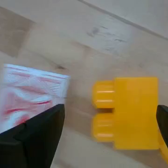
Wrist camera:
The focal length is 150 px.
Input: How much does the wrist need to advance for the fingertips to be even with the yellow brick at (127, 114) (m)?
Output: Approximately 0.022 metres
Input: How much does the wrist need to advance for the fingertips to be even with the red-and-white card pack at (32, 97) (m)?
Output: Approximately 0.039 metres
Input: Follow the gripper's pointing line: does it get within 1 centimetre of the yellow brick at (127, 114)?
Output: Nope
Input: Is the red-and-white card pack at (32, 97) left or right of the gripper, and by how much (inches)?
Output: 2.9 inches to the left
